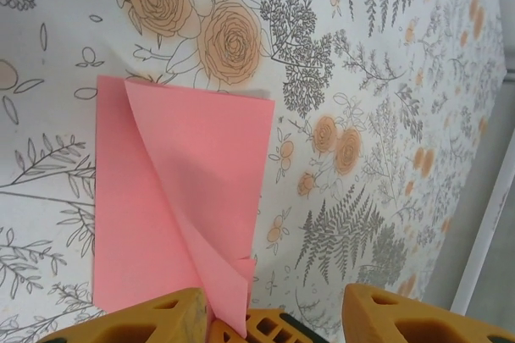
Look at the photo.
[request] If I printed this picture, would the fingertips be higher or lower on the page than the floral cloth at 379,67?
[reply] lower
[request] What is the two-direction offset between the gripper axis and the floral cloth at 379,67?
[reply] 0.090 m to the right, then 0.036 m up
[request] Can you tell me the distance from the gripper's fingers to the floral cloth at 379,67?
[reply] 0.247 m
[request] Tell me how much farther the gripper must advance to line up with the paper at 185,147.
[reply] 0.084 m
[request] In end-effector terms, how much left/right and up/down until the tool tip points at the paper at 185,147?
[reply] 0.043 m to the left, then 0.015 m up
